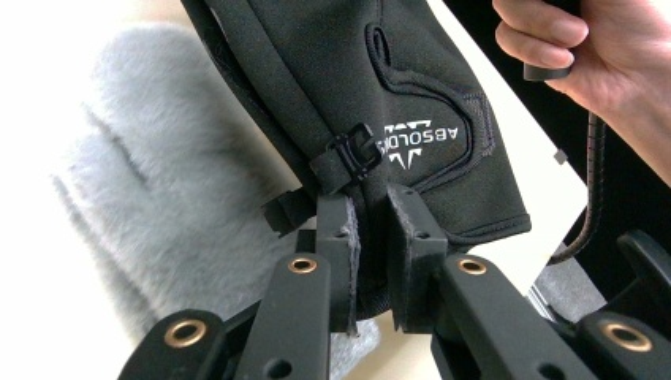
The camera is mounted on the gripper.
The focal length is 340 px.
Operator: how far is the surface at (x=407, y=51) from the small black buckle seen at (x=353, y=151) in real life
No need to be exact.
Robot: around 0.05 m
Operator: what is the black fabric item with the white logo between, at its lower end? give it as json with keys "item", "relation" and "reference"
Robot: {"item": "black fabric item with white logo", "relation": "between", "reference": "gripper jaws"}
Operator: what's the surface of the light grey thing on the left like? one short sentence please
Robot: it looks soft and fuzzy, like fleece or plush.
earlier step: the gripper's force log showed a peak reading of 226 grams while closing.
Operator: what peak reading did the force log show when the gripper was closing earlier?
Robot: 226 grams
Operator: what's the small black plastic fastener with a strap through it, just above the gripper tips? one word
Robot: buckle
